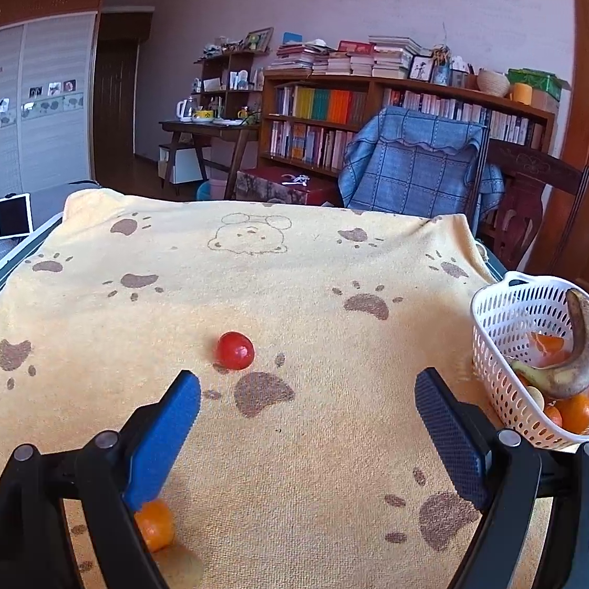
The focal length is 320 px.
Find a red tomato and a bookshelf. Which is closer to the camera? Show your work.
Red tomato: at (236, 350), depth ≈ 23.6 cm
Bookshelf: at (373, 100), depth ≈ 130.5 cm
Compare the depths: 23.6 < 130.5
Answer: red tomato
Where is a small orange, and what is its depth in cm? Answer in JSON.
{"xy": [153, 525], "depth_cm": 11.4}
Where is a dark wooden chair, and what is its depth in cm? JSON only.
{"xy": [537, 202], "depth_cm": 85.0}
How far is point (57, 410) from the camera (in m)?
0.17
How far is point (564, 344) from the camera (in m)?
0.22
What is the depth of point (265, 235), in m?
0.43
